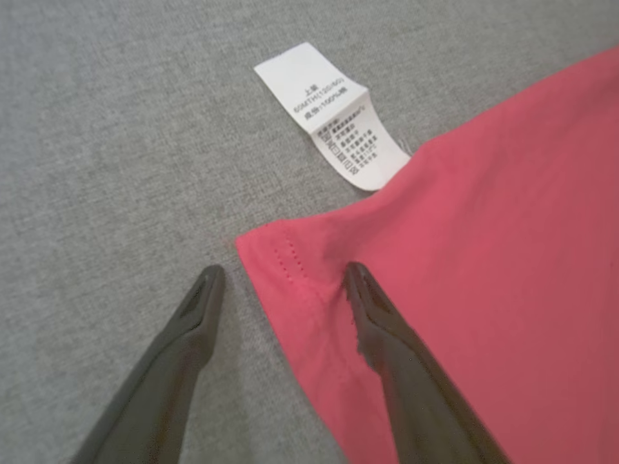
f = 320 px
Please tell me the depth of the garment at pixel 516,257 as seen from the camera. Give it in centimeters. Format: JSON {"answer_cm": 12.4}
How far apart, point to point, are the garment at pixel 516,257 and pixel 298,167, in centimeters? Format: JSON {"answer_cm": 9.0}
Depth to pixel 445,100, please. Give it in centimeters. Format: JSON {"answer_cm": 13.2}
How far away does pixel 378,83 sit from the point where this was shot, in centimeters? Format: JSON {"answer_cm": 12.5}
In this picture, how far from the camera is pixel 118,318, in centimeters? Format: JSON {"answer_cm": 8.6}
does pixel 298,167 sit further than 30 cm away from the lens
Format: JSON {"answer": false}
